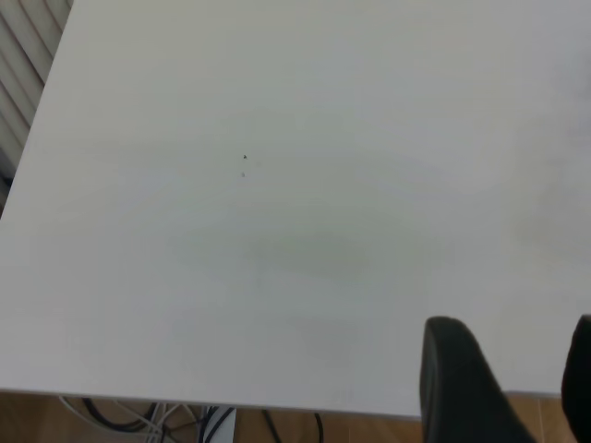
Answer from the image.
### What's the camera's distance to the spot at x=369, y=360? (Unit: cm)
~47.5 cm

### What is the distance between the spot at x=272, y=178 and the spot at x=106, y=98, measured point to point? (Unit: cm)
~20.3 cm

### So how far away from us is the spot at x=205, y=218 in this picture? (Unit: cm)
~53.6 cm

### What distance is the spot at x=63, y=20 from the camera at? (Unit: cm)
~77.4 cm

### Could you tell me how far apart the spot at x=369, y=360 and the spot at x=205, y=218 really are? (Unit: cm)
~20.1 cm

### If I'm looking through this camera, how far away is the spot at x=106, y=98? (Unit: cm)
~60.0 cm

